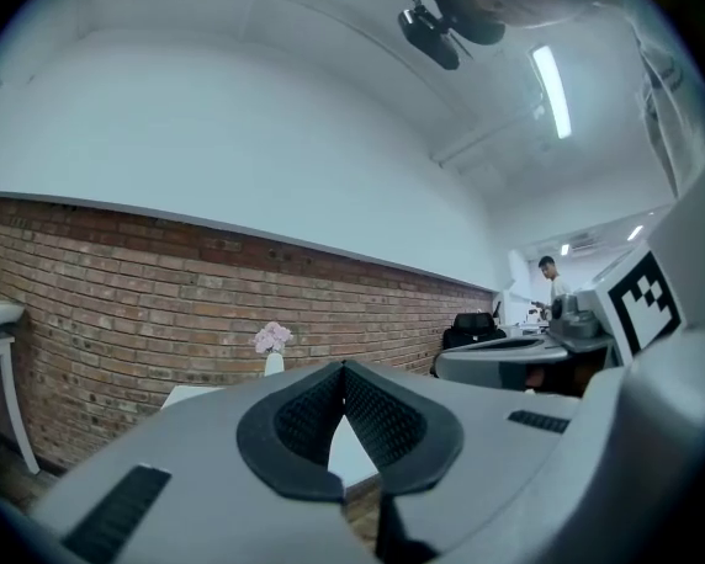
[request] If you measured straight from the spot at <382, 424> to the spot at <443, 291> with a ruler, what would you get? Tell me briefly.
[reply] About 1.81 m.
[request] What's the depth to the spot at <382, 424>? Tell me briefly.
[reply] 0.07 m, roughly.
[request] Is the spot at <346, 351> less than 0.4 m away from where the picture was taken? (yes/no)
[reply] No
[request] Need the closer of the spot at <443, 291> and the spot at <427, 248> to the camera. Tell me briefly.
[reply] The spot at <427, 248>.
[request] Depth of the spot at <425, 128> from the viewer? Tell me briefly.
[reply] I'd say 1.70 m.
